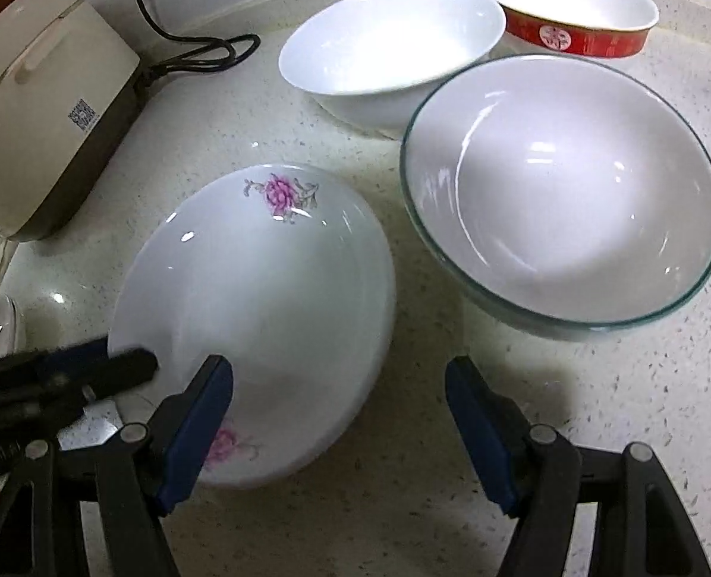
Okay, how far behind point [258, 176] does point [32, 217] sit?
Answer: Along the optical axis, point [32, 217] is offset behind point [258, 176] by 3.6 inches.
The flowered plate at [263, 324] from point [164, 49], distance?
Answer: The 3D distance between the flowered plate at [263, 324] and point [164, 49] comes to 16.9 inches.
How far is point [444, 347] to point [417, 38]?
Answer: The distance from point [444, 347] to point [417, 38] is 8.2 inches.
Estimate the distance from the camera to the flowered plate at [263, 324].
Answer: The camera sees the flowered plate at [263, 324] at a depth of 6.3 inches.
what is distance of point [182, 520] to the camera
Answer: The camera depth at point [182, 520] is 5.3 inches.
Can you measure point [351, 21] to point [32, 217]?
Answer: Taking depth into account, point [351, 21] and point [32, 217] are 13.3 inches apart.
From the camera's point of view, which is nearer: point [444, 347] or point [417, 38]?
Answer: Point [444, 347] and point [417, 38] differ in depth, and the closer of them is point [444, 347].
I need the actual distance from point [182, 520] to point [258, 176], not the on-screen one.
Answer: The distance of point [182, 520] from point [258, 176] is about 6.6 inches.
